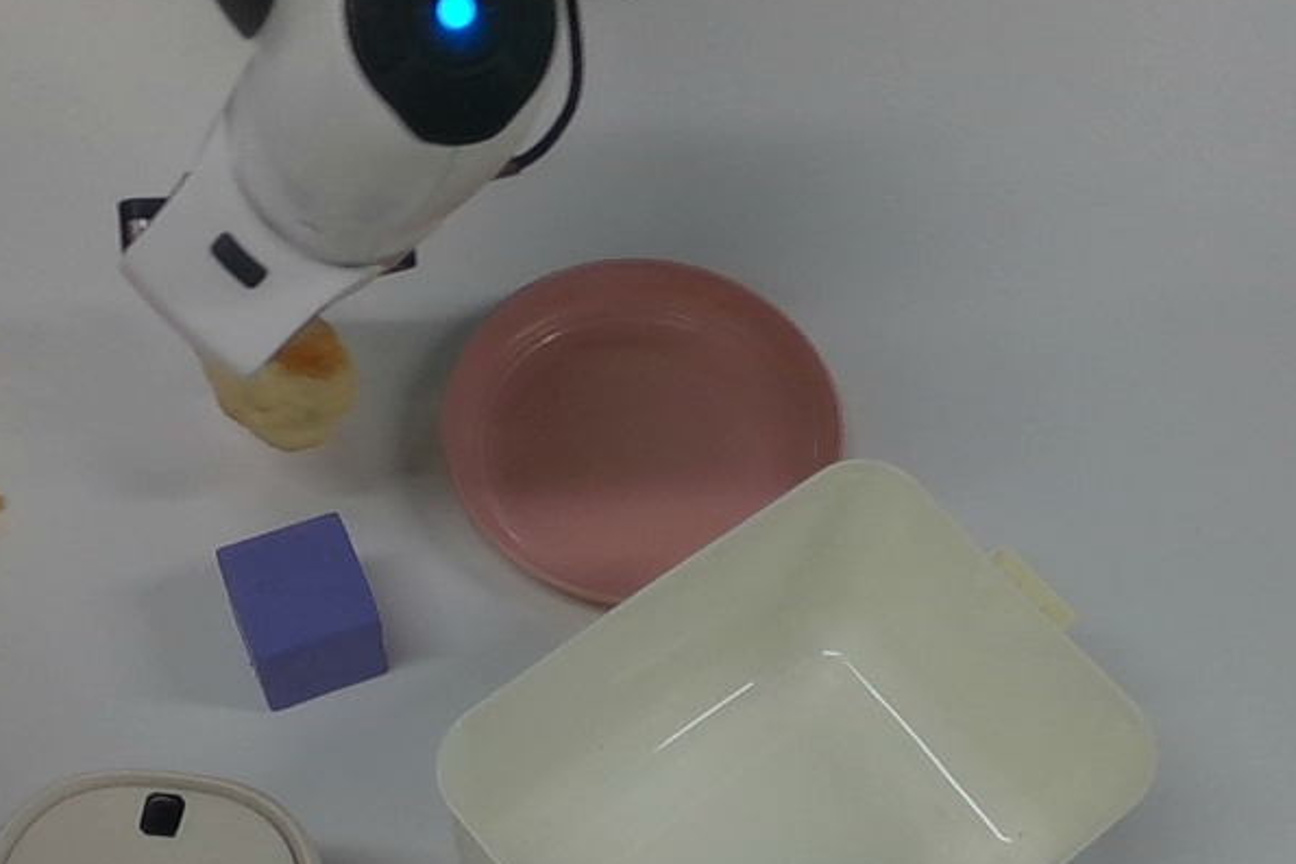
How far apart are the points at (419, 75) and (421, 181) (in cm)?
4.2
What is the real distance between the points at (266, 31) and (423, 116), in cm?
7.7
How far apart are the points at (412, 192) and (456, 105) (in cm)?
4.3
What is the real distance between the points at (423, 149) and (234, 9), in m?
0.102
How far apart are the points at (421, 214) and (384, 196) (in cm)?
2.4
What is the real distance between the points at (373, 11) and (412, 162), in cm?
4.8
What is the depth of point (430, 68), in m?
0.582
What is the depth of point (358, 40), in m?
0.576
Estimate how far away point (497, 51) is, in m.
0.588
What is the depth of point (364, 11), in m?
0.574
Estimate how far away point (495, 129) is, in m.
0.601
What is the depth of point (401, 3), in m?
0.576
